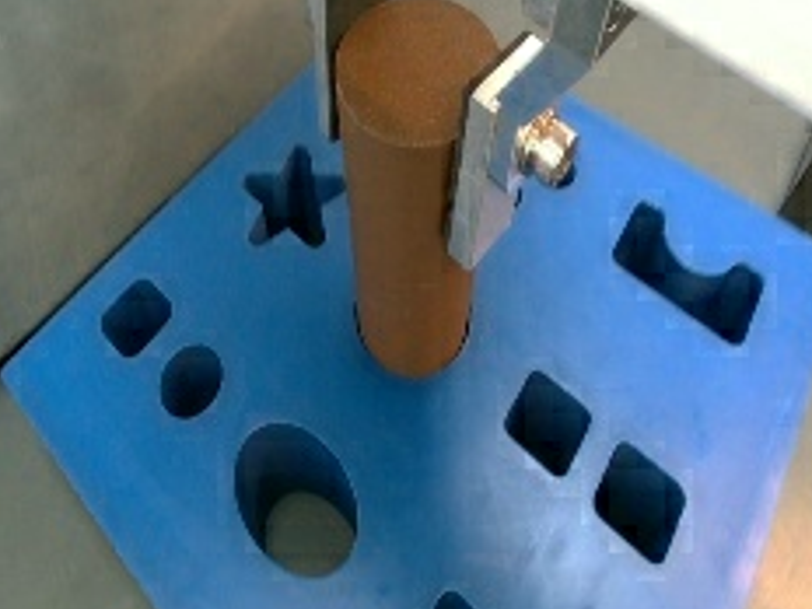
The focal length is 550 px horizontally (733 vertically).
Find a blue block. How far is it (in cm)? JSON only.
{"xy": [582, 502], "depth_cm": 17.0}
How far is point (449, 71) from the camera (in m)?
0.130
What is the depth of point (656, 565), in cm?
16.2
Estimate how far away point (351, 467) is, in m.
0.178
